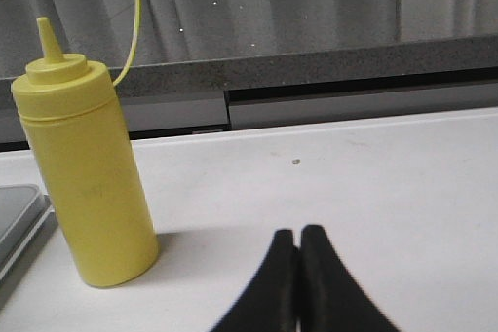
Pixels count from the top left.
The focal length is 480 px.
How far must the arm move sideways so the gripper is aligned with the bottle?
A) left: 14.8 cm
B) right: 14.8 cm
A
what's the forward distance to the bottle from the fingertips along the approach axis
A) 19.2 cm
B) 35.6 cm
C) 65.8 cm
A
